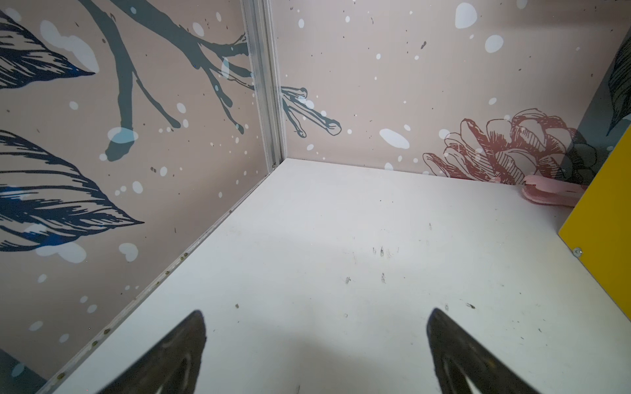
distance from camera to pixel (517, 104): 37.3 cm.
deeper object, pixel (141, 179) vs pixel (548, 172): Pixel (548, 172).
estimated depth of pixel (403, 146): 46.0 cm.
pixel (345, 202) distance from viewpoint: 36.7 cm.
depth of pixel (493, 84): 37.1 cm.
